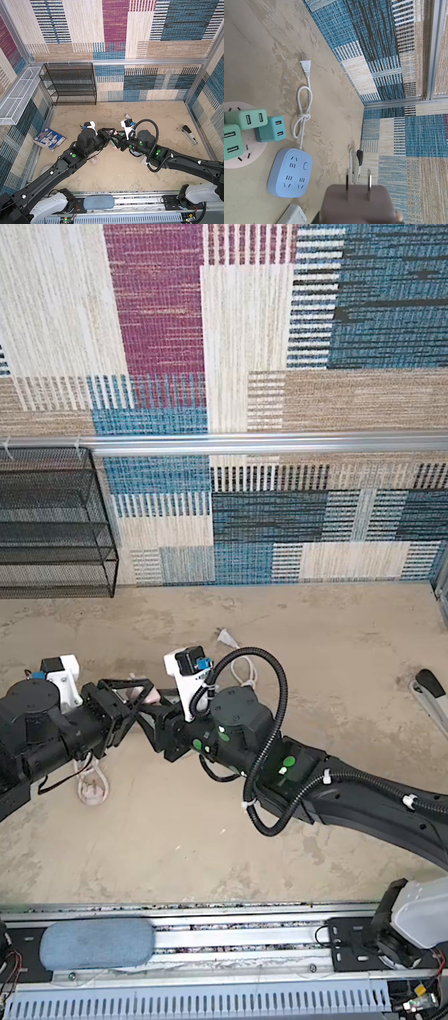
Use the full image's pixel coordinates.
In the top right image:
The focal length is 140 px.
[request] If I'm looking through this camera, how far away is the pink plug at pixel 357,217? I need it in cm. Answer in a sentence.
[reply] The depth of the pink plug at pixel 357,217 is 7.5 cm.
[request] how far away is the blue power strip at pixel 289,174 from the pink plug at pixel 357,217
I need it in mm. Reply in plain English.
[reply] Straight-line distance, the pink plug at pixel 357,217 to the blue power strip at pixel 289,174: 291 mm.
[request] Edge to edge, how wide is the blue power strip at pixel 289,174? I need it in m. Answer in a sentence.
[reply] To grasp the blue power strip at pixel 289,174, the gripper must open about 0.099 m.
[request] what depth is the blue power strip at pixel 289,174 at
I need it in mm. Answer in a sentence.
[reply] Relative to the camera, the blue power strip at pixel 289,174 sits at a depth of 317 mm.
